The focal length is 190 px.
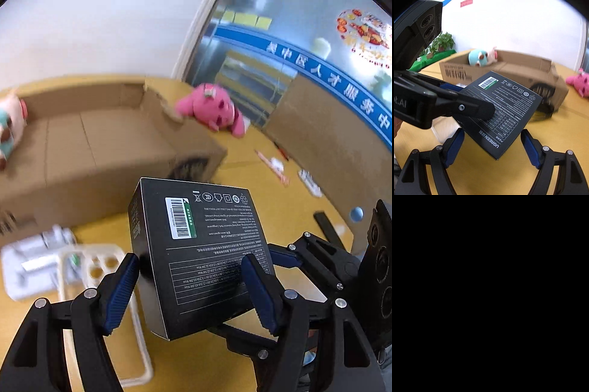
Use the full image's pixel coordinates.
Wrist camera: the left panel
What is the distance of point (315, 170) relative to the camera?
1.996 ft

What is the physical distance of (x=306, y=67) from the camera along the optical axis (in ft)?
1.659

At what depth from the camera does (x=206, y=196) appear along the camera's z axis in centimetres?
13.7

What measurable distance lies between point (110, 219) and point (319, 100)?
2.516 feet

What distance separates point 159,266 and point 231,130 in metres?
0.563

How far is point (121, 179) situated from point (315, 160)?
0.694 metres

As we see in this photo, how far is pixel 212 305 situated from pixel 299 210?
416 mm

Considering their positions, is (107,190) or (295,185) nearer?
(107,190)

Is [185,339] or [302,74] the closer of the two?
[185,339]

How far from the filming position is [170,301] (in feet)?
0.300

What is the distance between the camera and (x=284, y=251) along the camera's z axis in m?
0.154

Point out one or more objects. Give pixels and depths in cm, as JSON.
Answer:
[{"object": "carton", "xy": [87, 145], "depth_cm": 29.9}, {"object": "black box", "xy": [202, 241], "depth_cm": 11.8}, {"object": "table", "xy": [241, 169], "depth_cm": 44.4}]

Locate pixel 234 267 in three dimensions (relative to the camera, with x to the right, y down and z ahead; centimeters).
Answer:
(2.8, 5.0, 12.2)

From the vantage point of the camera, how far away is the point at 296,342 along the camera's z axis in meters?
0.044

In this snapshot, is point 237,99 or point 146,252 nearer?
point 146,252

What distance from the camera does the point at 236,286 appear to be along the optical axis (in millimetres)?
116

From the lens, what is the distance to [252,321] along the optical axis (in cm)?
19.8

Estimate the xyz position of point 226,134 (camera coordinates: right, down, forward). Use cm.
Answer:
(9.5, -19.9, 56.6)
